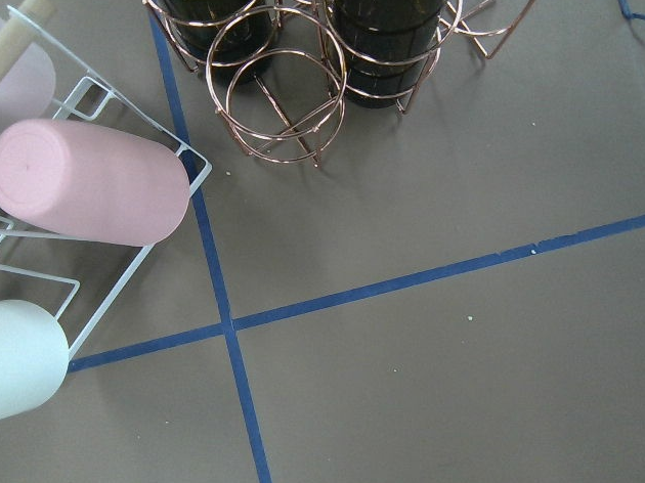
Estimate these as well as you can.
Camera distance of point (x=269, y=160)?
15.6 inches.
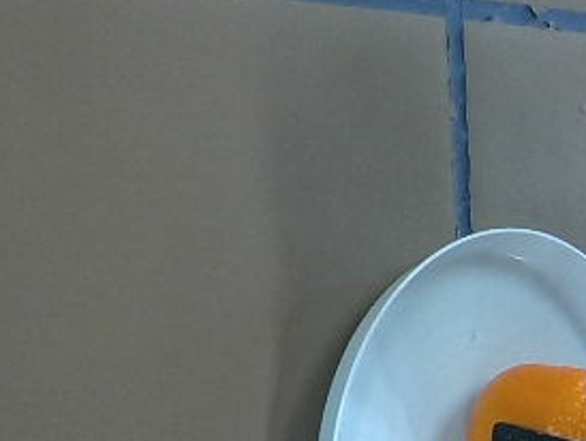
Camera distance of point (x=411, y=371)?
15.7 inches.
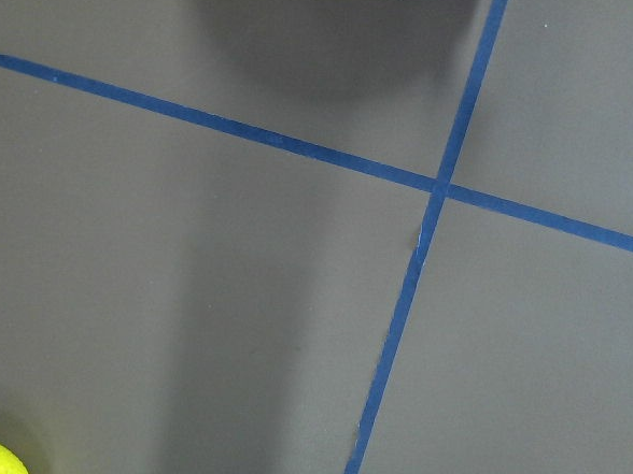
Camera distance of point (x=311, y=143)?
13.9 inches.
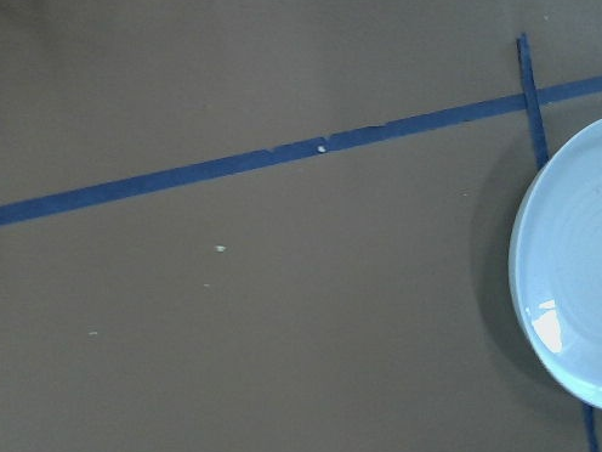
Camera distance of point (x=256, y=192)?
12.1 inches.
